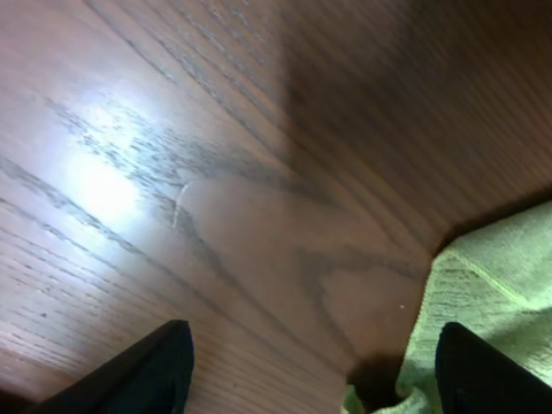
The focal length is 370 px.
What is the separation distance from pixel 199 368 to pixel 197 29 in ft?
0.581

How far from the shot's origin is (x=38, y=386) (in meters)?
0.218

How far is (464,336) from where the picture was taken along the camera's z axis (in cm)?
7.9

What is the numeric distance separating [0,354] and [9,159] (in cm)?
11.0

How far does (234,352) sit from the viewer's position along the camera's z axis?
21.5 centimetres

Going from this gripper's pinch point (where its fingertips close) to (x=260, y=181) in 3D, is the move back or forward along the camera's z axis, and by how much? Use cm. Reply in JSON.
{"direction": "forward", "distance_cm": 7.9}

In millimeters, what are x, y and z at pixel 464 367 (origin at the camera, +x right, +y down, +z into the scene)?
(40, 34, 75)

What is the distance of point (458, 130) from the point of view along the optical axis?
6.60 inches

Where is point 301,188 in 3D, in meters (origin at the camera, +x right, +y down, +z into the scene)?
(0.013, -0.009, 0.176)

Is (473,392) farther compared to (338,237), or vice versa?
(338,237)

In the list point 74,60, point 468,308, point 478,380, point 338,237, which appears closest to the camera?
point 478,380

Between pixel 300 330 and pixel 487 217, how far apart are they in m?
0.119

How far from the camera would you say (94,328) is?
0.667ft

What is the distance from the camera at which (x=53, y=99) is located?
6.15 inches

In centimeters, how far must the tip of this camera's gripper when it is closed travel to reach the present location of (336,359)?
14.2

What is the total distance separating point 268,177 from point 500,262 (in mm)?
140

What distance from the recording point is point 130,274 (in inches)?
7.51

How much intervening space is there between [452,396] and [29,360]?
0.710ft

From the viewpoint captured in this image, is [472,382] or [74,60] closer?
[472,382]

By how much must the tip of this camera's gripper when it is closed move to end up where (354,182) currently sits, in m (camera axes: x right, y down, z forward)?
(0.030, -0.046, 0.081)

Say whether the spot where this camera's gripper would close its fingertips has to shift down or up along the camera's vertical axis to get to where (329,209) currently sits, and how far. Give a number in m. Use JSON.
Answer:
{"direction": "up", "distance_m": 0.033}

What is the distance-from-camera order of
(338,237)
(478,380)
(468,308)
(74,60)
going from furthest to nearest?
1. (468,308)
2. (338,237)
3. (74,60)
4. (478,380)

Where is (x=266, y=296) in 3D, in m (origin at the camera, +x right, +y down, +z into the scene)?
(-0.005, 0.047, 0.200)

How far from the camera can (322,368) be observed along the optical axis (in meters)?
0.224

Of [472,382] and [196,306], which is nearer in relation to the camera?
[472,382]

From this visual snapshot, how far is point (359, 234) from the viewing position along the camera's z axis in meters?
0.187

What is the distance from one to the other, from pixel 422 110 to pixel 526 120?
53 mm
